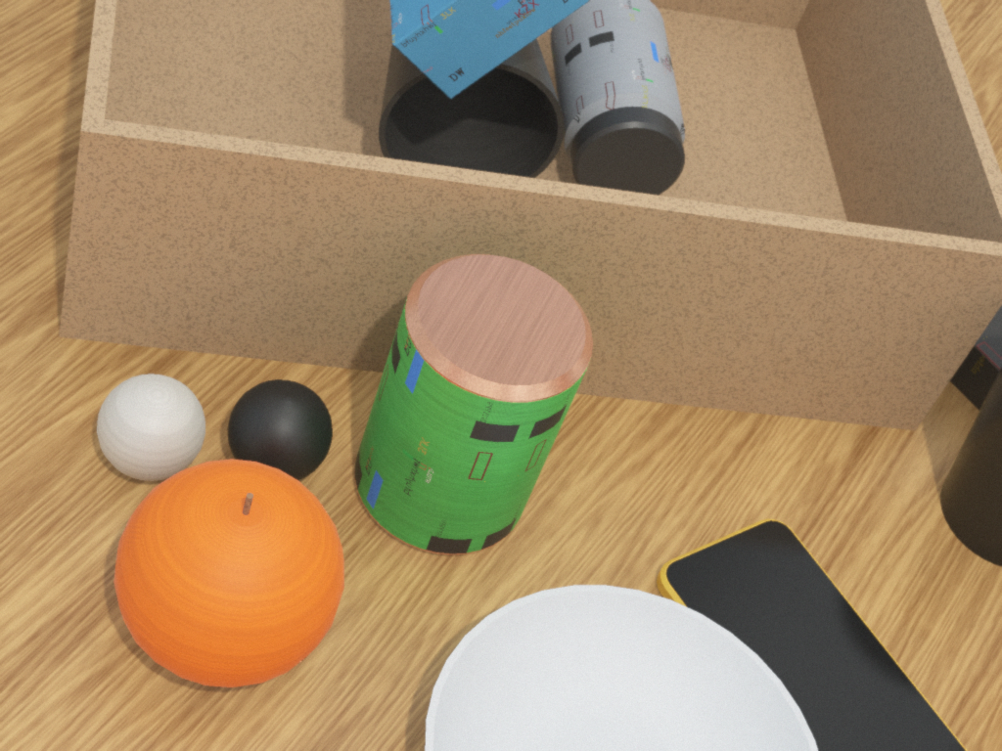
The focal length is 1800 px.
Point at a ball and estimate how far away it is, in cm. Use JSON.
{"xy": [151, 427], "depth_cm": 70.0}
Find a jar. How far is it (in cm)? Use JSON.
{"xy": [618, 97], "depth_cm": 87.0}
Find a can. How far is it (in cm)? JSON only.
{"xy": [470, 402], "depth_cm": 66.7}
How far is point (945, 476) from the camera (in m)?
0.85
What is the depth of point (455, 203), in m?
0.72
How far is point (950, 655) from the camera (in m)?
0.78
